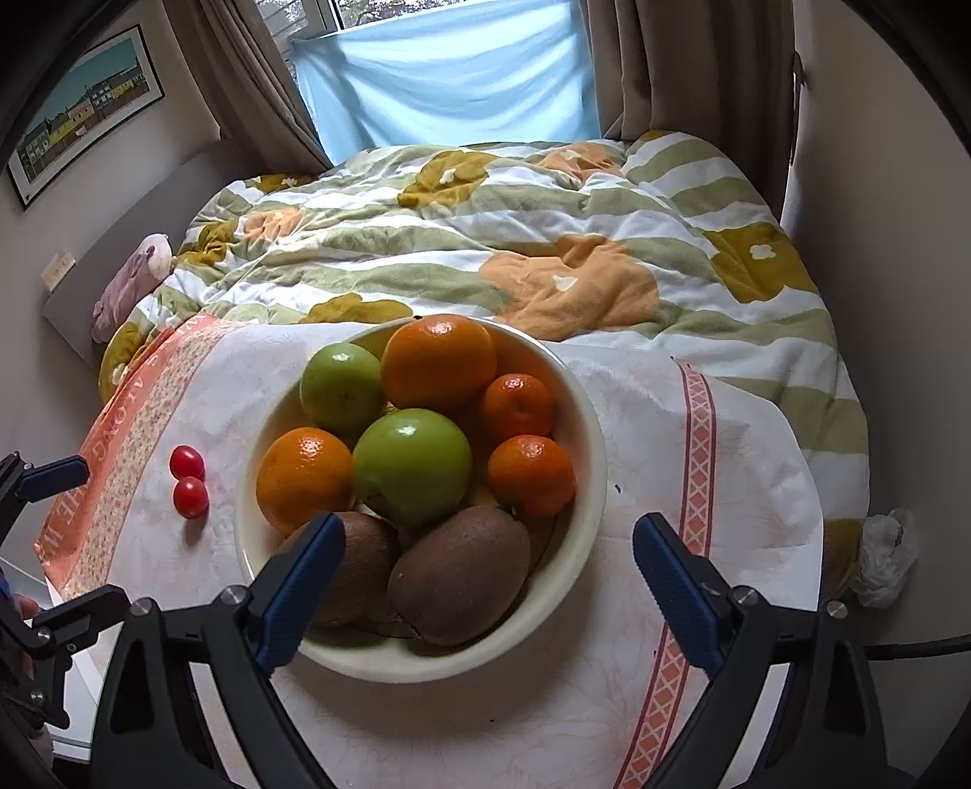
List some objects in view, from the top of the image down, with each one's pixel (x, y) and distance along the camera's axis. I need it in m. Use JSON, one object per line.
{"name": "orange fruit", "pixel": [440, 362], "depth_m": 0.171}
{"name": "green apple", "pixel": [340, 390], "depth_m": 0.188}
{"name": "orange fruit", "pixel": [514, 404], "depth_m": 0.172}
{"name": "red cherry tomato", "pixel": [184, 461], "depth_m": 0.220}
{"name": "green apple", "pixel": [412, 468], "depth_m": 0.145}
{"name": "orange fruit", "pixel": [306, 471], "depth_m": 0.156}
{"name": "orange fruit", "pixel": [533, 475], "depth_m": 0.149}
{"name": "red cherry tomato", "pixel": [190, 496], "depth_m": 0.201}
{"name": "brown kiwi", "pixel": [456, 582], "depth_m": 0.128}
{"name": "brown kiwi", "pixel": [358, 587], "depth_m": 0.135}
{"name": "cream bowl", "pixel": [352, 650], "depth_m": 0.132}
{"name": "white tablecloth", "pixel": [595, 698], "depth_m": 0.125}

